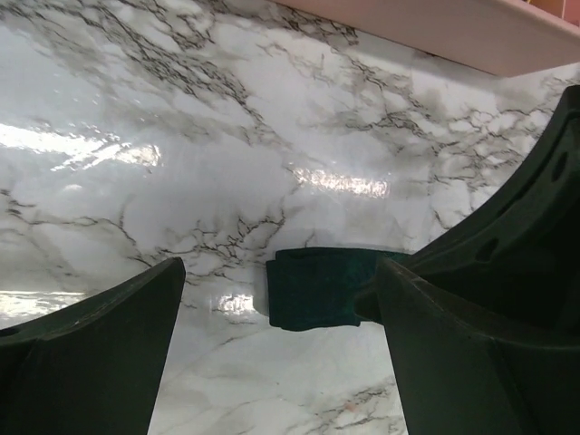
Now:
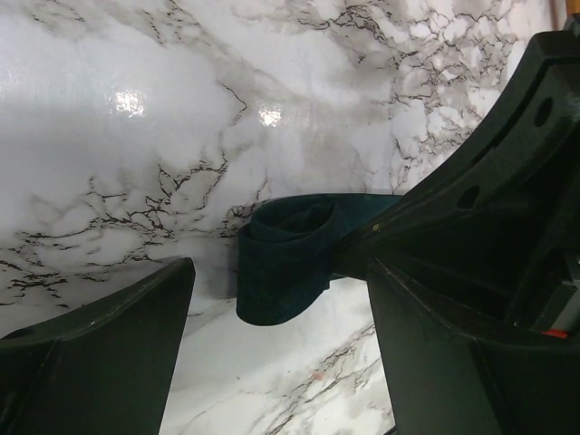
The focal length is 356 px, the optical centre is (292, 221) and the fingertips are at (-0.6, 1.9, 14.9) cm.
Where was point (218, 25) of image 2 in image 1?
[286, 132]
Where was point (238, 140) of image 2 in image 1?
[294, 204]
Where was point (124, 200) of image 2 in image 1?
[215, 236]
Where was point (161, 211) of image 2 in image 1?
[236, 246]
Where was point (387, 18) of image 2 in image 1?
[425, 119]
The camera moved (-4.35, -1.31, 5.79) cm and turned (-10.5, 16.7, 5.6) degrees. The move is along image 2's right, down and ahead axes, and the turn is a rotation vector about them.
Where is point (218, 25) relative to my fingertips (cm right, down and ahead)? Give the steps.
Match in image 1: (286, 132)
Lens distortion: small
With the camera's turn undone = (286, 132) rotated by (10.5, -16.7, -5.6) degrees = (161, 58)
Shift in x = 161 - 218 = -57 px
Pixels from centre = 161 - 292 = -131 px
Depth = (focal length * move right - pixels from centre * move ahead) / shift = (356 * (-4.35) - (-131) * 5.79) / (-57) = (-1548.6 - (-758.49)) / (-57) = -790.11 / (-57) = 13.9 cm
Right of the camera = (x - centre x) * depth / focal length = (218 - 292) * 13.9 / 356 = -2.9 cm
Down from the camera = (y - centre y) * depth / focal length = (25 - 221) * 13.9 / 356 = -7.7 cm
Offset = (right, down, depth) - fingertips = (-2.9, -7.7, 13.9) - (-0.6, 1.9, 14.9) = (-2.3, -9.6, -1.0) cm
Is that point where the fingertips would close? no
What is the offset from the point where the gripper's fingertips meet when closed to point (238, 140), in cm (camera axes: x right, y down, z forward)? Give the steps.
Match in image 1: (294, 204)
Lens distortion: small
With the camera's turn undone = (294, 204) rotated by (10.5, -16.7, -5.6) degrees = (181, 140)
Shift in x = 181 - 238 = -57 px
Pixels from centre = 181 - 292 = -111 px
Depth = (focal length * move right - pixels from centre * move ahead) / shift = (356 * (-4.35) - (-111) * 5.79) / (-57) = (-1548.6 - (-642.69)) / (-57) = -905.91 / (-57) = 15.9 cm
Right of the camera = (x - centre x) * depth / focal length = (238 - 292) * 15.9 / 356 = -2.4 cm
Down from the camera = (y - centre y) * depth / focal length = (140 - 221) * 15.9 / 356 = -3.6 cm
Offset = (right, down, depth) - fingertips = (-2.4, -3.6, 15.9) - (-0.6, 1.9, 14.9) = (-1.8, -5.5, 1.0) cm
Is that point where the fingertips would close? no
